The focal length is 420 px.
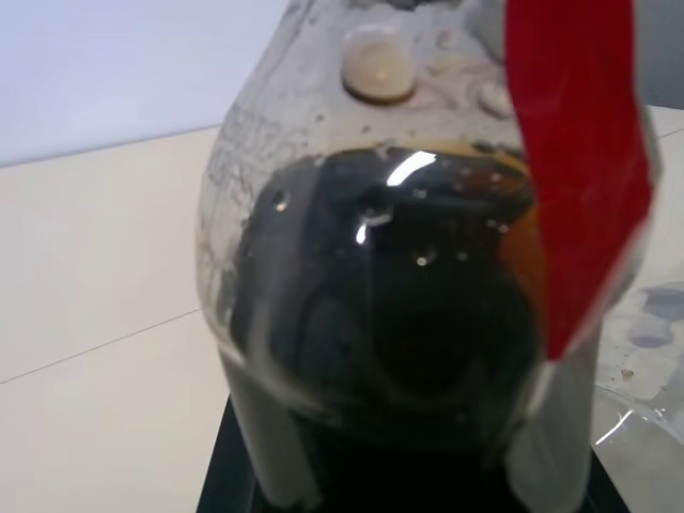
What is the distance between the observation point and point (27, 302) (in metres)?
0.278

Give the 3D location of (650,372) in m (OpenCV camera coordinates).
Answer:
(0.150, 0.054, 0.202)

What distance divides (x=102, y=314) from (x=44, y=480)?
11.0cm

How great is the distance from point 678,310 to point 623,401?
0.091 m

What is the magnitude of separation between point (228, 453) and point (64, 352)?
0.723ft

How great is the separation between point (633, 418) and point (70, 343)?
0.292 meters

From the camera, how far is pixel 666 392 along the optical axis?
192 millimetres

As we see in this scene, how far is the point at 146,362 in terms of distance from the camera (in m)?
0.226

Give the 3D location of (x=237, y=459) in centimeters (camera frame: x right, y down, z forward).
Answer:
(-1.6, 3.0, 6.4)

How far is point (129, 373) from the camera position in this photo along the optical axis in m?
0.221

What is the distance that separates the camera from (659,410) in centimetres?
18.5

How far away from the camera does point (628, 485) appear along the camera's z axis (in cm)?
16.0

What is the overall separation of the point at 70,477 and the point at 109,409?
1.31 inches

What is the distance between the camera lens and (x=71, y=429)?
19.4cm

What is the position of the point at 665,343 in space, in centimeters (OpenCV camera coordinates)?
(17.0, 4.3, 21.8)

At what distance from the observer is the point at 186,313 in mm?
260

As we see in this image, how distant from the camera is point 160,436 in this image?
18.8 centimetres

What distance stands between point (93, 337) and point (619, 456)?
27.1 cm
